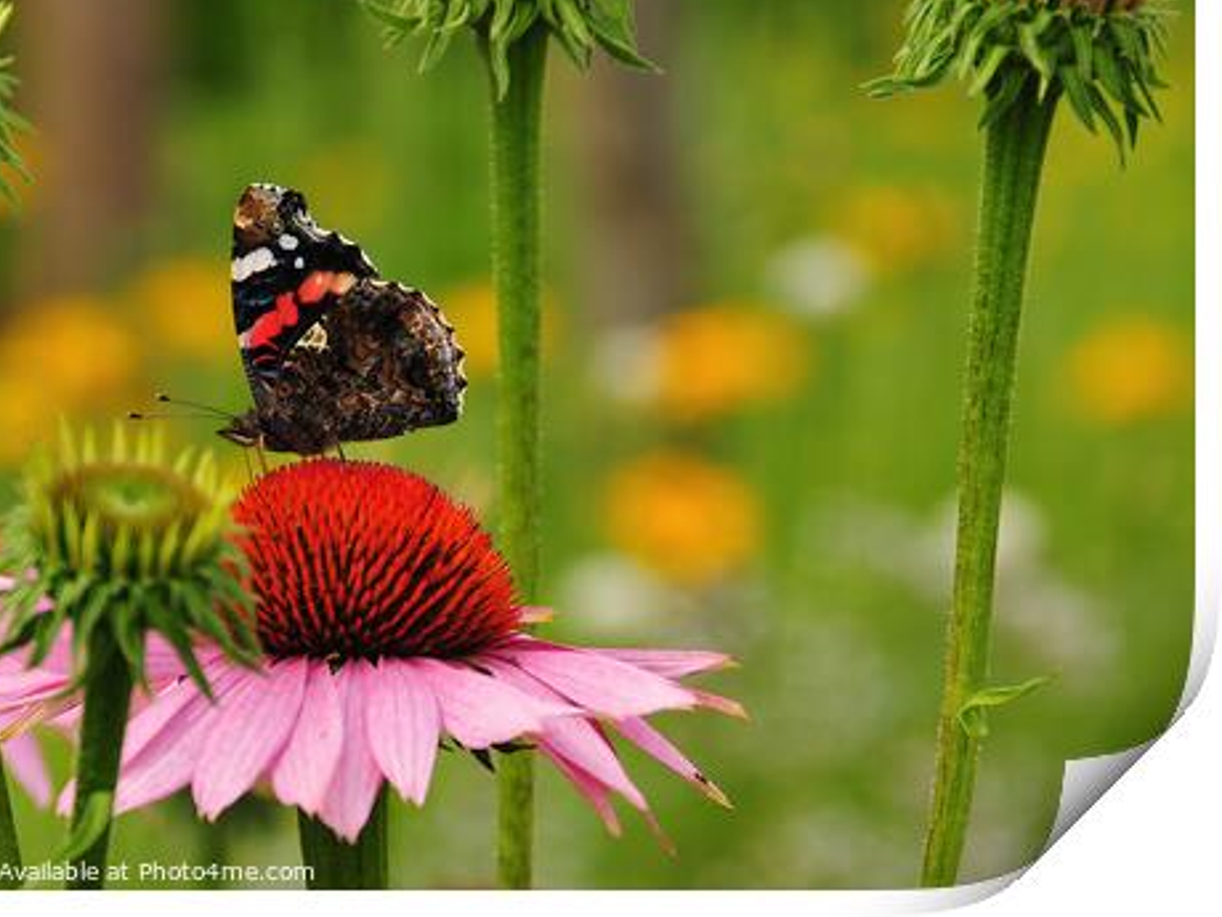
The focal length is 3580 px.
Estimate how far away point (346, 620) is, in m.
0.432
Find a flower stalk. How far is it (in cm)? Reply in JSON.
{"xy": [511, 6], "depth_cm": 44.6}
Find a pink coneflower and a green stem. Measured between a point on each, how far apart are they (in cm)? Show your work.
Pink coneflower: at (383, 668), depth ≈ 43.2 cm
Green stem: at (522, 389), depth ≈ 44.4 cm
Difference in the image plane ≈ 3.8 cm
Depth difference = 44.4 - 43.2 = 1.2 cm
Straight-line distance = sqrt(difference in the image plane^2 + depth difference^2) = sqrt(3.8^2 + 1.2^2) = 4.0 cm
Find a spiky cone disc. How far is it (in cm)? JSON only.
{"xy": [1040, 3], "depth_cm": 43.2}
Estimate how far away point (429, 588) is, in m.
0.436
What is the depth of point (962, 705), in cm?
43.3
